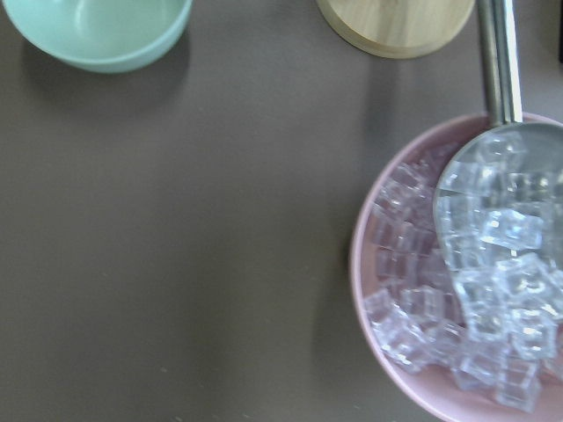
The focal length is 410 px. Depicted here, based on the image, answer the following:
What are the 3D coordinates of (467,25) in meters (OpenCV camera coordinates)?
(0.167, -0.167, 0.367)

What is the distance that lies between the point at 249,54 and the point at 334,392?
287mm

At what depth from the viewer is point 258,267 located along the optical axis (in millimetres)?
329

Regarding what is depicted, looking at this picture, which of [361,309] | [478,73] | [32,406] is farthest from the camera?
[478,73]

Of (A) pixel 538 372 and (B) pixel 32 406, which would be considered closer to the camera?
(A) pixel 538 372

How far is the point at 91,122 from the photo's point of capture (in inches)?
13.02

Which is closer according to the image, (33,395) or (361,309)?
(361,309)

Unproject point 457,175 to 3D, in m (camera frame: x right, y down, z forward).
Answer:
(0.112, -0.022, 0.259)

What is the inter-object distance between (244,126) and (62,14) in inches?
6.79

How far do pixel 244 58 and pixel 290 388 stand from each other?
27.4 cm

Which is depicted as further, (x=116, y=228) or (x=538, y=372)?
(x=116, y=228)

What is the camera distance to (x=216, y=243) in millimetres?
329

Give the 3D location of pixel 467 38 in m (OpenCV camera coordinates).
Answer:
(0.166, -0.155, 0.365)

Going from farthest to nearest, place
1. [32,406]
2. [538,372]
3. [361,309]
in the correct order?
[32,406], [538,372], [361,309]

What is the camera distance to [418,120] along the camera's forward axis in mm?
353

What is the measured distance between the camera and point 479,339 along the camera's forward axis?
25.9cm

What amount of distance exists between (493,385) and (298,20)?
319 millimetres

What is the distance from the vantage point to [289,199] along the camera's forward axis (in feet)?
1.10

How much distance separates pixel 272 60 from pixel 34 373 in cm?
31.3

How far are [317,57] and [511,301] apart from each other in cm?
24.1

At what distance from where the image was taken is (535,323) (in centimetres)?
25.1

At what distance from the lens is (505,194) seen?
265 millimetres

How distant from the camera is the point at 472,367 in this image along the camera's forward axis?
26.4cm
